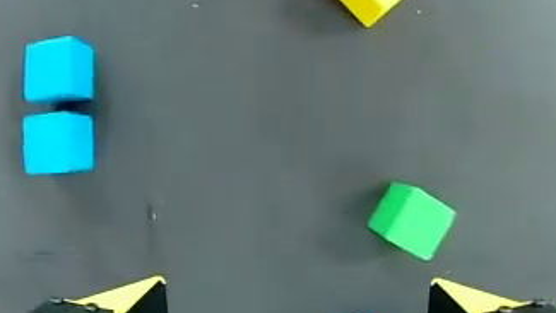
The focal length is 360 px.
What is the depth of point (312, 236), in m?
0.196
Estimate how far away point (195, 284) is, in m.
0.189
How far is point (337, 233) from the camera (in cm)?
19.8
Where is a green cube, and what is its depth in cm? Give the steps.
Position in the image: (411, 218)
Edge pixels: (397, 246), (426, 194)
Size in the image = sqrt((426 - 397)**2 + (246 - 194)**2) = 60 px
True size ~ 3.0 cm
Distance from the camera = focal length * true size / size in the image = 360 * 3.0 / 60 = 18.0 cm
